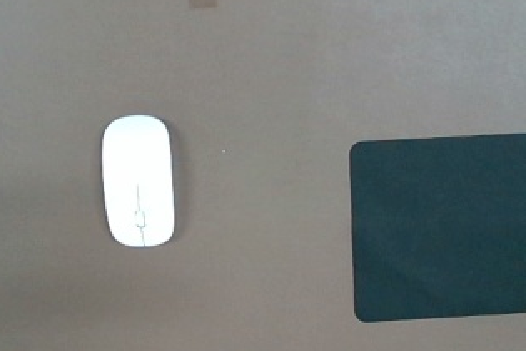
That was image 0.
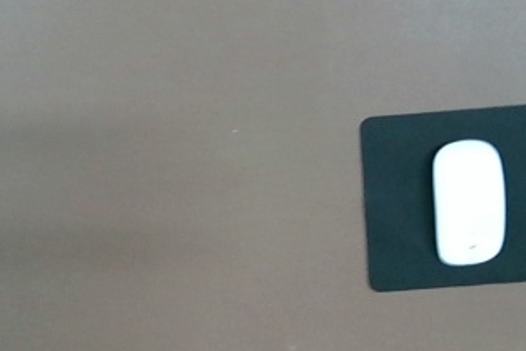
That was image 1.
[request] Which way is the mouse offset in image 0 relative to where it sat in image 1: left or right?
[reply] left
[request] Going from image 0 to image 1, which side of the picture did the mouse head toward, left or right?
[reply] right
